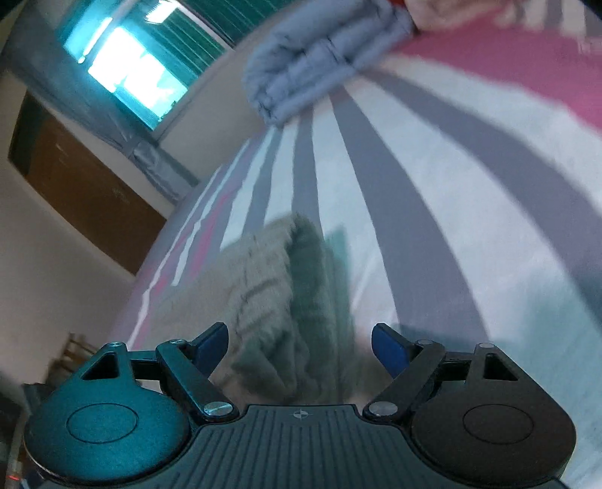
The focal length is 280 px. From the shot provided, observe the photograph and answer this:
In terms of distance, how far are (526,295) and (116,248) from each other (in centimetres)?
258.5

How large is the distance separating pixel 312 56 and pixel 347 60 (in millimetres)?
96

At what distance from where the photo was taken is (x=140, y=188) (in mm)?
1726

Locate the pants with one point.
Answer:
[278, 301]

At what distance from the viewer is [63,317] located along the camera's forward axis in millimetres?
1560

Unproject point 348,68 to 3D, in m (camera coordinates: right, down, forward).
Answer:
(0.128, -0.516, 0.634)

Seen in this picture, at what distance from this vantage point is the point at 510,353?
11.5 cm

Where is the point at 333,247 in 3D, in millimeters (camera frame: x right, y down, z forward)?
(32, -11, 283)

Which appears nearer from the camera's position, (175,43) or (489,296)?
(489,296)

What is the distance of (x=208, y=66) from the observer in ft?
4.72

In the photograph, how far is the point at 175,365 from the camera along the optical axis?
0.248 feet

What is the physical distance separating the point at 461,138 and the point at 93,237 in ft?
8.61

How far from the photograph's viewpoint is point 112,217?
1.85 m

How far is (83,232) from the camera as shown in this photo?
6.290 feet

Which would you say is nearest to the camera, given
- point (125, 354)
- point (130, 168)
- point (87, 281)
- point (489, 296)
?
point (125, 354)

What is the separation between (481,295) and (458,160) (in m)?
0.14

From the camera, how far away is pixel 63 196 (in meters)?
1.68

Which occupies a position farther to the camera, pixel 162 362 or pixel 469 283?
pixel 469 283
